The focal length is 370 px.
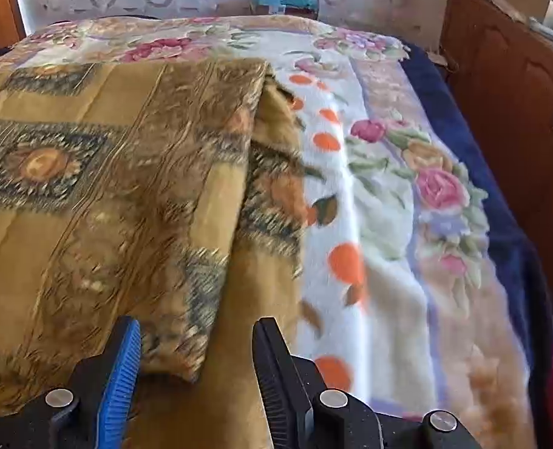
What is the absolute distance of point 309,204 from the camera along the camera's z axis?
216mm

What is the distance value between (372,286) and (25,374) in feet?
1.436

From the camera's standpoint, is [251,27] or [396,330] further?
[251,27]

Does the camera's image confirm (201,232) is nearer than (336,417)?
No

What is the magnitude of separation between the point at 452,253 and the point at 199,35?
947mm

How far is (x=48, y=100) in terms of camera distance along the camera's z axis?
0.817 ft

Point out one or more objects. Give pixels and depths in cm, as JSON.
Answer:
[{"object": "fleece blanket", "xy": [374, 209], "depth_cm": 59.6}]

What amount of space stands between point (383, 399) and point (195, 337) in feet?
1.086

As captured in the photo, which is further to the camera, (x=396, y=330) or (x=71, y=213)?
(x=396, y=330)

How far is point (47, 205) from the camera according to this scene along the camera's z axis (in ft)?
0.608

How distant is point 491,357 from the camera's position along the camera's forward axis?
43.1 centimetres

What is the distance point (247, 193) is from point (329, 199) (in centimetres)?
5.1

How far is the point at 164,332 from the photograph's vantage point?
14.0cm

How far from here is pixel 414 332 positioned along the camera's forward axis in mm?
449

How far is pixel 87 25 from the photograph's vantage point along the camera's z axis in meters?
1.098

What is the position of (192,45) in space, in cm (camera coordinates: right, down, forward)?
(-22.4, -52.8, 99.0)

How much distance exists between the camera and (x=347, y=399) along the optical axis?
7.9 cm

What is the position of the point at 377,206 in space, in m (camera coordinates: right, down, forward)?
(0.168, -0.029, 0.601)
